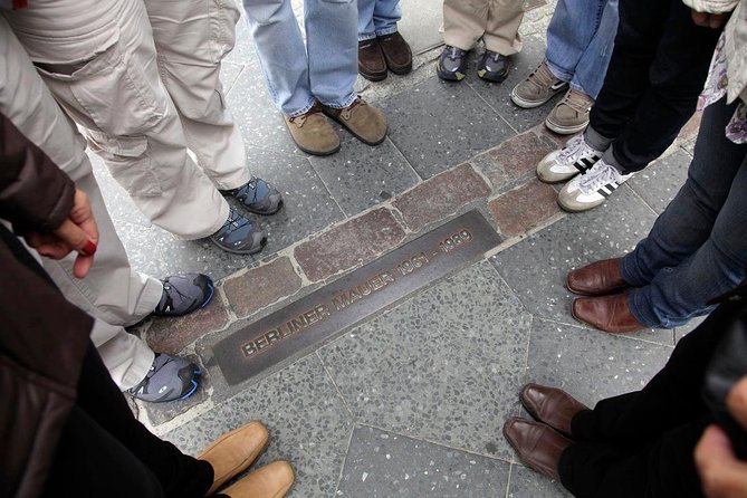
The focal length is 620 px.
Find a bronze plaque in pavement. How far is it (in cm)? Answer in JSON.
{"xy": [354, 297], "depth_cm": 155.7}
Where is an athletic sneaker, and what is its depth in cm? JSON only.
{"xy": [591, 188], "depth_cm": 165.2}
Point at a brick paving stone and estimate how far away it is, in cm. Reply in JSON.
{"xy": [350, 245], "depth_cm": 163.7}
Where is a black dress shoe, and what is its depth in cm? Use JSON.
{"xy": [536, 446], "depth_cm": 131.5}
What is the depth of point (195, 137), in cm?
151.4
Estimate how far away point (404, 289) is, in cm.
156.8
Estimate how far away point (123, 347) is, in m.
1.324
